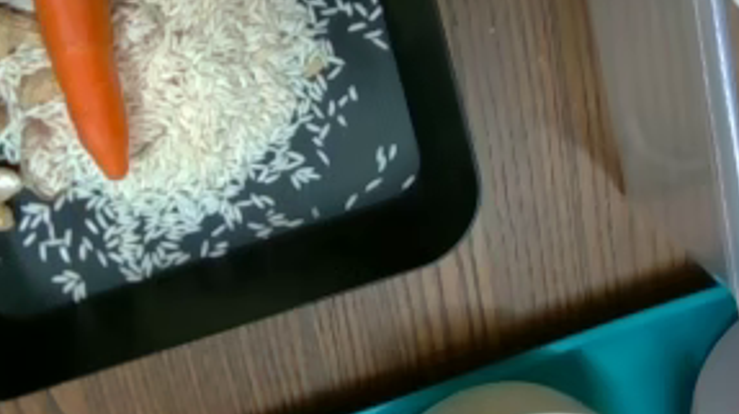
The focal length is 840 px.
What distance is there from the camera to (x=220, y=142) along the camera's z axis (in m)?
0.283

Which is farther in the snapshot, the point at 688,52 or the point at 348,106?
the point at 348,106

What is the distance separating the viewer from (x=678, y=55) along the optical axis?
0.735 feet

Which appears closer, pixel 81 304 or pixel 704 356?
pixel 81 304

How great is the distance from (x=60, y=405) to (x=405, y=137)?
163 mm

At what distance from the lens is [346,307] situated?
0.322 metres

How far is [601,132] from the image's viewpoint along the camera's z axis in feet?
1.041

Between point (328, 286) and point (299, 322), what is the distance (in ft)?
0.122

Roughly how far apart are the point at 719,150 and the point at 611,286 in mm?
131

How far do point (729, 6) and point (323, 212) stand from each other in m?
0.168

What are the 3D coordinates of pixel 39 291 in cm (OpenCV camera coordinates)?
(-11.7, 3.0, 29.5)

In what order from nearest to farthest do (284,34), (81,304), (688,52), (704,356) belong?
(688,52) → (284,34) → (81,304) → (704,356)

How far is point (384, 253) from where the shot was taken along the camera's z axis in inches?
11.56

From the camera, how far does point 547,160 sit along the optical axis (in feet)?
1.040

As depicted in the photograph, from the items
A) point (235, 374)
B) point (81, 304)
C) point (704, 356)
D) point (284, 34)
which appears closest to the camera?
point (284, 34)

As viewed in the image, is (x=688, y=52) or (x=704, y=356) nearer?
(x=688, y=52)

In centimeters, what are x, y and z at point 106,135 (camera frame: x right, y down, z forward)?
(-8.3, -2.3, 26.1)

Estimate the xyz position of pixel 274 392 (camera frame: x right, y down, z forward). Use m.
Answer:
(-0.037, 0.071, 0.328)

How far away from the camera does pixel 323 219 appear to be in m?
0.305

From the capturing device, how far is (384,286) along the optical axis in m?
0.322

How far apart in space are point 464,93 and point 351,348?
0.107 meters

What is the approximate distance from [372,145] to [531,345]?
0.109 meters

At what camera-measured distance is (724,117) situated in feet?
0.698
